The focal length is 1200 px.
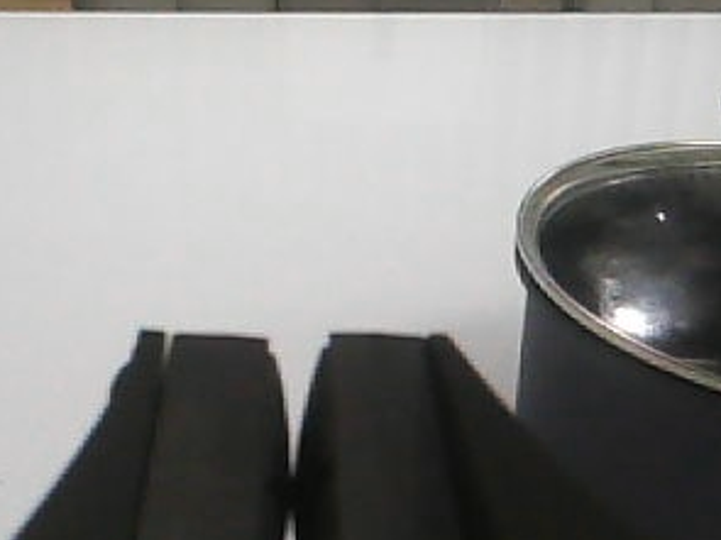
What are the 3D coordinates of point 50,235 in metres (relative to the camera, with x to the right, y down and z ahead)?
(-0.145, -0.016, 0.555)

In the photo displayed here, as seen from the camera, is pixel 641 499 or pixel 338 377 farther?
pixel 641 499

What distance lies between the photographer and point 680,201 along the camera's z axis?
0.402m

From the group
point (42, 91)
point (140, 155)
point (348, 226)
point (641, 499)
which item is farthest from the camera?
point (42, 91)

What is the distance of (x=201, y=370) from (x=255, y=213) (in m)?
0.484

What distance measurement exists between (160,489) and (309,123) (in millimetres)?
617

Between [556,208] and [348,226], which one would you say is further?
[348,226]

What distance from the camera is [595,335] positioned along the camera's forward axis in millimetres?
334

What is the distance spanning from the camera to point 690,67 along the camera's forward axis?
2.668 feet

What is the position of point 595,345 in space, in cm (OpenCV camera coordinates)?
(6.4, 2.0, 33.6)

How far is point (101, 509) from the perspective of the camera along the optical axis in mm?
83

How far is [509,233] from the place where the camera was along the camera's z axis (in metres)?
0.579

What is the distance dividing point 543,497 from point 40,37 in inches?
30.82

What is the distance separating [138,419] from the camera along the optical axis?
3.74 inches

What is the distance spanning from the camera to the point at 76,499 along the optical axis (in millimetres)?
83

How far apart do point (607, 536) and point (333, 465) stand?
0.072 feet

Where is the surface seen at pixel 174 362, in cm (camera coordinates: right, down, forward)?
(-1.6, 0.8, 10.5)

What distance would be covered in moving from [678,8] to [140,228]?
952mm

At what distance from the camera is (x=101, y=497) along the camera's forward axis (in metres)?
0.084

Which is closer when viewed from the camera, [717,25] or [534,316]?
[534,316]

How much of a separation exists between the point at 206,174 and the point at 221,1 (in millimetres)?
742

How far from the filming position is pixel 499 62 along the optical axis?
2.653ft

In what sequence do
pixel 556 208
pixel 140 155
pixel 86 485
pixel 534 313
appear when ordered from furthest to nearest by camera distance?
1. pixel 140 155
2. pixel 556 208
3. pixel 534 313
4. pixel 86 485
